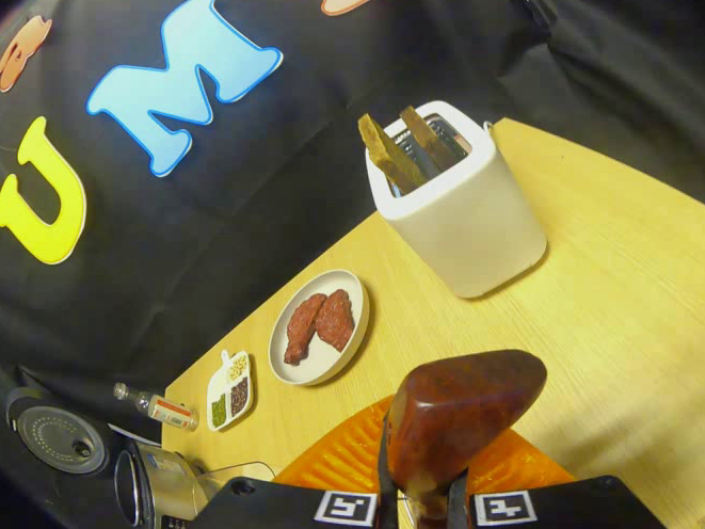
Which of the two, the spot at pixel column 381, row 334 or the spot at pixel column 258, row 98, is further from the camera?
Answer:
the spot at pixel column 258, row 98
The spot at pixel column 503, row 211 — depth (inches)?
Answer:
roughly 10.7 in
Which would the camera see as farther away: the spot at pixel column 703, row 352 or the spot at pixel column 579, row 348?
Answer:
the spot at pixel column 579, row 348
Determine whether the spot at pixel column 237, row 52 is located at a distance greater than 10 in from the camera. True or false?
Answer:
true
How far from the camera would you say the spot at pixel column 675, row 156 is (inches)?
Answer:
roughly 16.4 in
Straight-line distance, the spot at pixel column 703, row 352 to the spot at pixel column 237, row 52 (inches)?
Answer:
roughly 33.7 in
